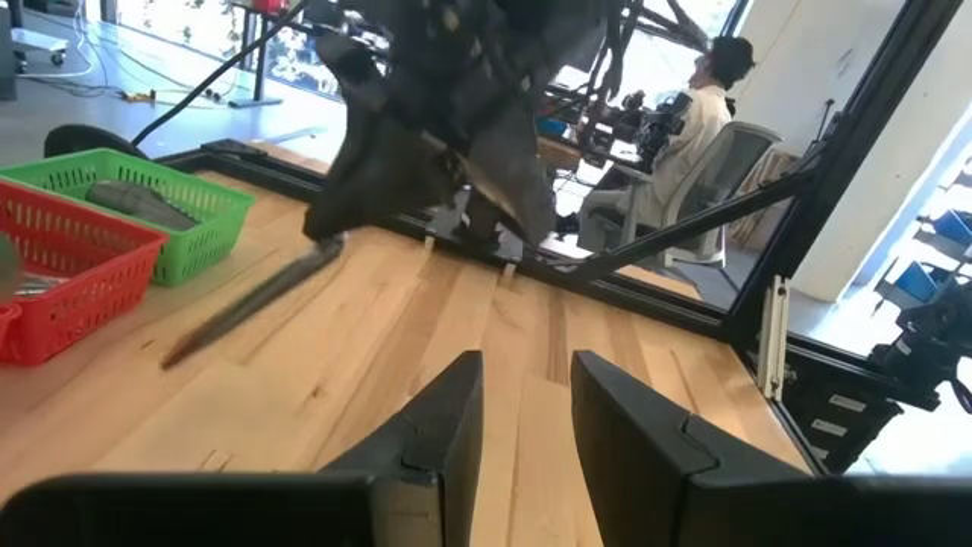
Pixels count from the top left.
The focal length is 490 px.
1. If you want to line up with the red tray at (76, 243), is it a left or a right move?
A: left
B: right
A
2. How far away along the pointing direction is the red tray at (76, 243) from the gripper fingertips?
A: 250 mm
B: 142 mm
A
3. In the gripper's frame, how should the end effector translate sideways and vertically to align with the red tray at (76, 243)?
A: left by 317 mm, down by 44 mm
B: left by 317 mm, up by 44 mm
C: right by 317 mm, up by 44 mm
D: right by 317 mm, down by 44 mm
A
